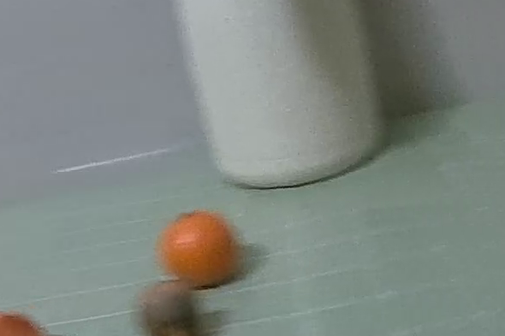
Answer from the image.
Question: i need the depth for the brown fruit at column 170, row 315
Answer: 278 mm

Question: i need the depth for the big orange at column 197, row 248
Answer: 327 mm

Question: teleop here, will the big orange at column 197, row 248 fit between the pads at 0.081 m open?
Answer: yes

